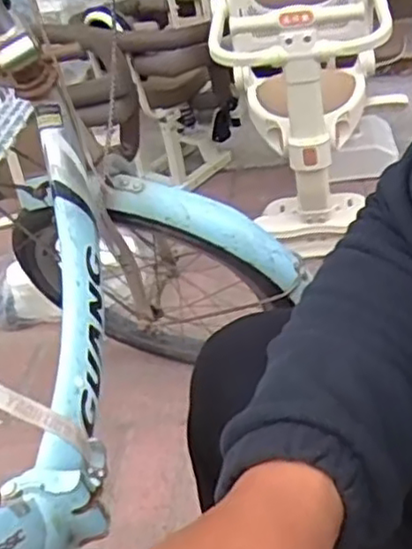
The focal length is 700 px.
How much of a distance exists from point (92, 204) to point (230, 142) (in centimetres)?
97.8

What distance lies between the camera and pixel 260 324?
0.495 m

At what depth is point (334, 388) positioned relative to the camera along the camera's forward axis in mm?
318

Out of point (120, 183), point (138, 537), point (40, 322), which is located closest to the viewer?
point (120, 183)

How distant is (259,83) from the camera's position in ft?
4.284

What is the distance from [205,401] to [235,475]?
0.158 metres

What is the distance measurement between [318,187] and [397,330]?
892 mm

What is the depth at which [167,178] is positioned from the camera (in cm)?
162.2

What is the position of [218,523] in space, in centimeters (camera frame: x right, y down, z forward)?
(0.5, 9.6, 27.2)

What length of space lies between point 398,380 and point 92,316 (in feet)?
1.367

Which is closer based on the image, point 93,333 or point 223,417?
point 223,417

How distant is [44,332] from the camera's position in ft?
4.221

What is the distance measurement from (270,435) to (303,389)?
1.03 inches

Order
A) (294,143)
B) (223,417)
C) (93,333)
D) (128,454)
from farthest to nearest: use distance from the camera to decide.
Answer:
(294,143)
(128,454)
(93,333)
(223,417)

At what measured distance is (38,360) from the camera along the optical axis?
1250mm

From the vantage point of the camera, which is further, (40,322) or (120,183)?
(40,322)

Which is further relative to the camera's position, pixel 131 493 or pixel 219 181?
pixel 219 181

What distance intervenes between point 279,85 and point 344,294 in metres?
1.012

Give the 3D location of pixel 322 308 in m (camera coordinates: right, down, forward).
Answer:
(0.062, 0.018, 0.370)

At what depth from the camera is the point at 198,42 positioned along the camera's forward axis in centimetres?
129.4

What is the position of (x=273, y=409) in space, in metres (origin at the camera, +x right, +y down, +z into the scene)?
(0.030, 0.059, 0.307)

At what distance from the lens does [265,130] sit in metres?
1.224

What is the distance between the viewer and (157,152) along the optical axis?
65.83 inches
